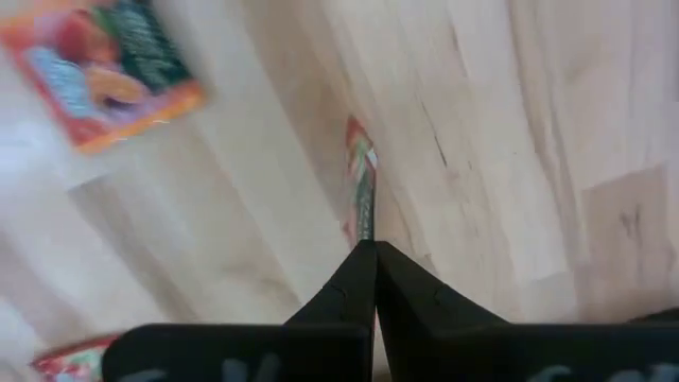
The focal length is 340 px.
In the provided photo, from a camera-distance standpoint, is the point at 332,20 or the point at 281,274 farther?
the point at 281,274

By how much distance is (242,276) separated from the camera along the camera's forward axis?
21.0 centimetres

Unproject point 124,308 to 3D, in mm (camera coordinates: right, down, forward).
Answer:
(-139, 74, 220)

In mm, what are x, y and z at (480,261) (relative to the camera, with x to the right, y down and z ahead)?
(84, 41, 206)

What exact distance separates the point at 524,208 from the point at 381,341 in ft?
0.408

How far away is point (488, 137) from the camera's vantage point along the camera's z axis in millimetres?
176

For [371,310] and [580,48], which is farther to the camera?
[580,48]

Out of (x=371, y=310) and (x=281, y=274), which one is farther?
(x=281, y=274)

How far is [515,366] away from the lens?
3.6cm

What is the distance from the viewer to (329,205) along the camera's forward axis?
191mm

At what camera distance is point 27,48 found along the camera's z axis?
0.514 feet

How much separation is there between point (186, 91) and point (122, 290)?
136 mm

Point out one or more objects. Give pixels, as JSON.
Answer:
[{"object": "packet", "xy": [361, 196]}]

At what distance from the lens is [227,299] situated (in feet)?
0.713

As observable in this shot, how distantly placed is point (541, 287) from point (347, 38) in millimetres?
187

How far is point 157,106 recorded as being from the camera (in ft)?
0.547

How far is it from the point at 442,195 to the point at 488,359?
155mm

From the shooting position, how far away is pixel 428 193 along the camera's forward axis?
188 millimetres
